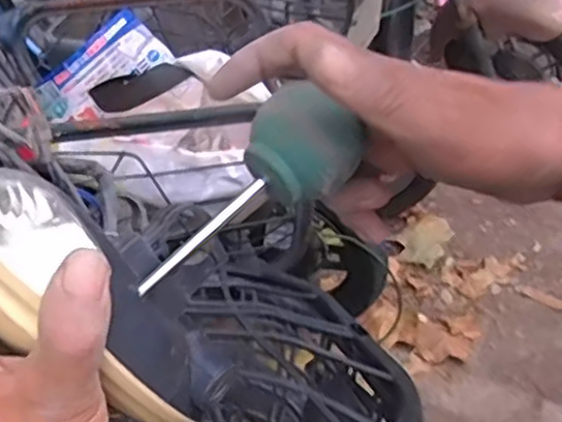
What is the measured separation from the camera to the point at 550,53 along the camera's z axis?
1469 millimetres

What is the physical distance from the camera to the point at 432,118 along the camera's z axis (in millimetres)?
258

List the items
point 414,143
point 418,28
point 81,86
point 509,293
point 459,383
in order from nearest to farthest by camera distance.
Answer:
point 414,143, point 81,86, point 459,383, point 509,293, point 418,28

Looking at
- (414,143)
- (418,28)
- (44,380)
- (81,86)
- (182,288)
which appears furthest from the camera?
(418,28)

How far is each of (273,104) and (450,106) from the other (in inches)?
2.84

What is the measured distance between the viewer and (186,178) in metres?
0.571

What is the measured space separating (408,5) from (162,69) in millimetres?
911

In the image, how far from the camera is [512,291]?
1.337 m

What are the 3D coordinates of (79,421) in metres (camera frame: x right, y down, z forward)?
(-0.071, 0.074, 0.244)

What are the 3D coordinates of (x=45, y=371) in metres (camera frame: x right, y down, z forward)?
(-0.080, 0.054, 0.236)

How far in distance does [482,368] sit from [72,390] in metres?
1.091

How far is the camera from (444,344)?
124.1 centimetres

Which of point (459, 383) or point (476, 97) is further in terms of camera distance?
point (459, 383)

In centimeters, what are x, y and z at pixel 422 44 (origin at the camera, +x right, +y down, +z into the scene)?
(39.3, -46.3, 195.2)

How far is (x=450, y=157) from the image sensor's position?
265 millimetres

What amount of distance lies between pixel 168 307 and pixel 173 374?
0.088 feet

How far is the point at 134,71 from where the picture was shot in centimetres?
76.1

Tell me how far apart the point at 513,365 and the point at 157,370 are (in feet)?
3.562

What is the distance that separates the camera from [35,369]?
237 mm

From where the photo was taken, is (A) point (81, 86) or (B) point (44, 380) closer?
(B) point (44, 380)

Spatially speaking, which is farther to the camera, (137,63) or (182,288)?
(137,63)

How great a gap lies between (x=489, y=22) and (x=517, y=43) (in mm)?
76

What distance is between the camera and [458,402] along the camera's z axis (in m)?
1.163
